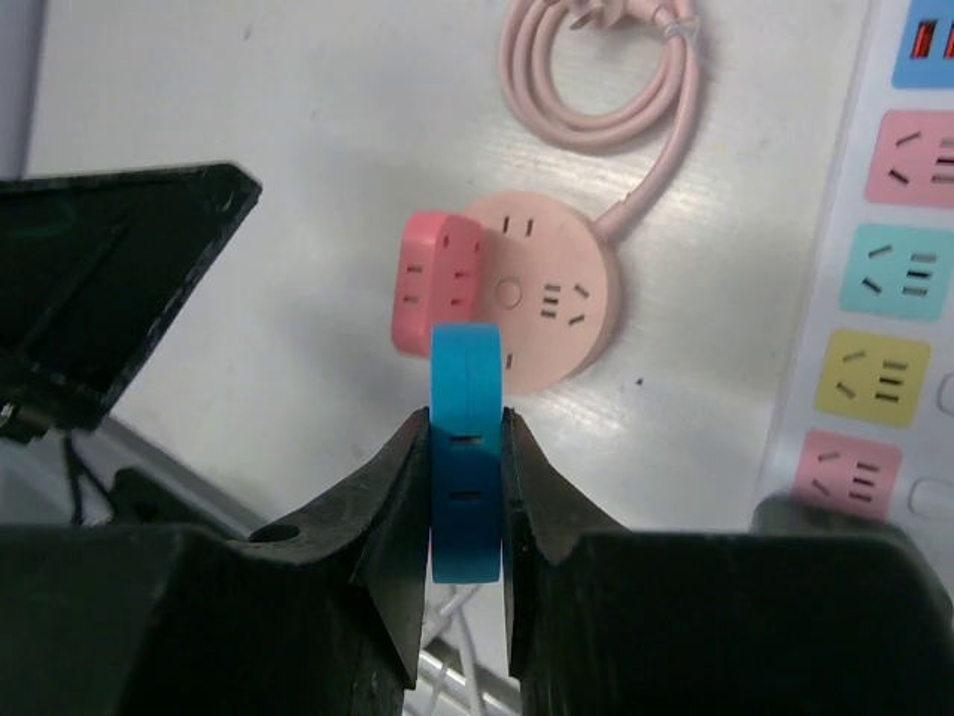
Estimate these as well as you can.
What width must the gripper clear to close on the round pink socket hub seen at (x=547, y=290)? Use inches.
2.7 in
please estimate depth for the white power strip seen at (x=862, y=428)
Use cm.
23.1 cm
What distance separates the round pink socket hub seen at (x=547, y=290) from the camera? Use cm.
28.1 cm
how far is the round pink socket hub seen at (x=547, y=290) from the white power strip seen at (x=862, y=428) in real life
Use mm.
144 mm
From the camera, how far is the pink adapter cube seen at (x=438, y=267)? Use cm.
24.7 cm
